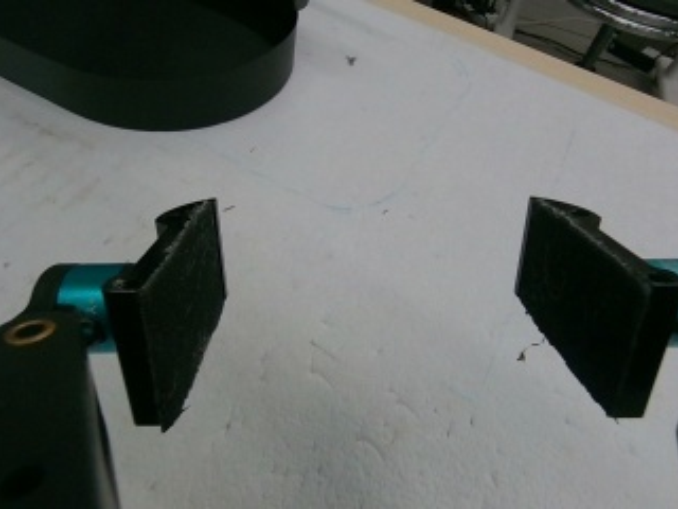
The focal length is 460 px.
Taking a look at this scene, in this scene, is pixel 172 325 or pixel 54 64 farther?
pixel 54 64

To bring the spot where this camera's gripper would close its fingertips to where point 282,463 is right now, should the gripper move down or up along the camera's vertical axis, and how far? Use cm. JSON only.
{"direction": "down", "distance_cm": 6.2}

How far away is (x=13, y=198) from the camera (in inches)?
7.78

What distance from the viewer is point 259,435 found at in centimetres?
15.3

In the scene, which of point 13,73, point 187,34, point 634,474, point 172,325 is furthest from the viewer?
point 187,34

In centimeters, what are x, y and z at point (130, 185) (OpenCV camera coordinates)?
(-9.6, -3.2, 21.1)

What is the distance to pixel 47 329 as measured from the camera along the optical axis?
0.069m

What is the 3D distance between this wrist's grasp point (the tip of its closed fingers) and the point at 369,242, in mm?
98

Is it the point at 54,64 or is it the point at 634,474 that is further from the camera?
the point at 54,64

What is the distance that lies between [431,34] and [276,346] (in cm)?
26.9

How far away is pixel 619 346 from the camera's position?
7.9 centimetres

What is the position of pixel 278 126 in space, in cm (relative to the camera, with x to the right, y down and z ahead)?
(-3.3, -7.0, 25.1)

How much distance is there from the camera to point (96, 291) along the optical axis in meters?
0.081

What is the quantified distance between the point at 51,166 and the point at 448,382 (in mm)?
200

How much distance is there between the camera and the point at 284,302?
18.5 centimetres

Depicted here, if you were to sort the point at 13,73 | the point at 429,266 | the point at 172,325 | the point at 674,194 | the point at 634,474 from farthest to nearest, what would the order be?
the point at 674,194 → the point at 13,73 → the point at 429,266 → the point at 634,474 → the point at 172,325

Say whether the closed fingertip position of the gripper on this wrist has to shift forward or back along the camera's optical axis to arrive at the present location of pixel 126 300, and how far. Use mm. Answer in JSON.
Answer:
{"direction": "back", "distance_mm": 41}

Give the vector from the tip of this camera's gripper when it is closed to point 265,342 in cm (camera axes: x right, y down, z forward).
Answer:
(-3.5, 2.7, 6.1)

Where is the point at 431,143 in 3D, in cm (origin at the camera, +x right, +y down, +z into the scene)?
(5.2, -6.2, 25.9)

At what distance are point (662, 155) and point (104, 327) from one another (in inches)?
12.67

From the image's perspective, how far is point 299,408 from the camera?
6.33 inches

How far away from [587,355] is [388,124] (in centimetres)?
20.2

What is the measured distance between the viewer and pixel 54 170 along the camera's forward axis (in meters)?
0.210

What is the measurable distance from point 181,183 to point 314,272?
0.258 ft

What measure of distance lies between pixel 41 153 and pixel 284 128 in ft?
0.390

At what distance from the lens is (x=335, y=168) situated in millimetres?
236

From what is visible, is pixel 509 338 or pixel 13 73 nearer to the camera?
pixel 509 338
